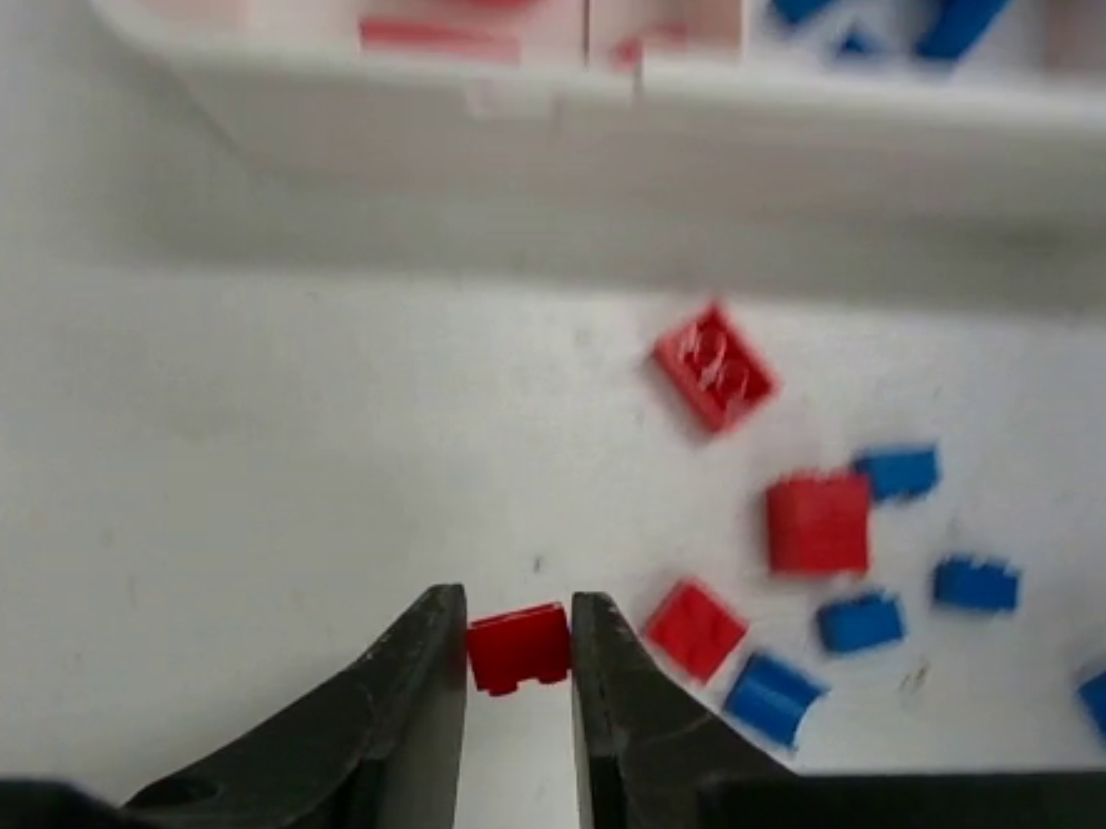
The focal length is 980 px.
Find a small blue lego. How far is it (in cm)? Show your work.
Pixel: (974, 585)
Endpoints: (933, 581), (1018, 589)
Apparent size = sqrt((1018 - 933)^2 + (589 - 581)^2) = 85 px
Real size: about 1.8 cm
Depth = focal length * real size / apparent size = 980 * 1.8 / 85 = 20.8 cm
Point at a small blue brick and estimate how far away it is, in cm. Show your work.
Pixel: (862, 622)
Endpoints: (819, 633), (902, 613)
Apparent size = sqrt((902 - 819)^2 + (633 - 613)^2) = 85 px
Real size: about 1.9 cm
Depth = focal length * real size / apparent size = 980 * 1.9 / 85 = 21.9 cm
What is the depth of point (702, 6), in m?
0.198
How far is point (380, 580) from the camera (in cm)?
20.0
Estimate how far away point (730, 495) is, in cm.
21.1
